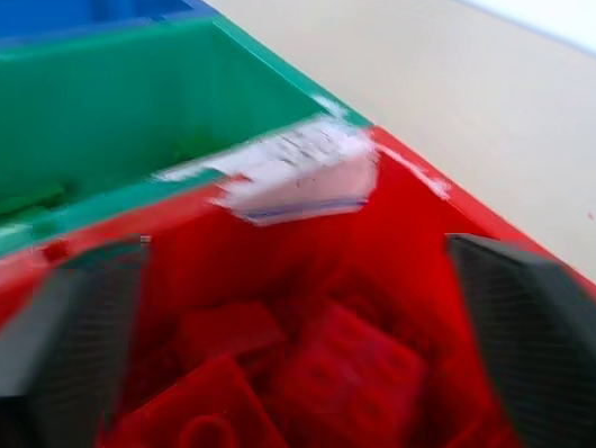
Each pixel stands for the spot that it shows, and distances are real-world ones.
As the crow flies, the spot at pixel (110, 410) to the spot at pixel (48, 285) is 1.0 inches.
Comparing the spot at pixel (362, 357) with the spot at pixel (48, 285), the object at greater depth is the spot at pixel (362, 357).
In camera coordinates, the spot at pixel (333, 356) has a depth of 5.8 inches.
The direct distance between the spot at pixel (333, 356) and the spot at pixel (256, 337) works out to 1.0 inches.
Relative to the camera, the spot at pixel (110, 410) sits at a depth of 3.0 inches.
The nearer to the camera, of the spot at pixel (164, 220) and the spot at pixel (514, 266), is the spot at pixel (514, 266).
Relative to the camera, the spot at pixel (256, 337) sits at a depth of 6.0 inches.
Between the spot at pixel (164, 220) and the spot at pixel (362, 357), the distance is 3.1 inches.
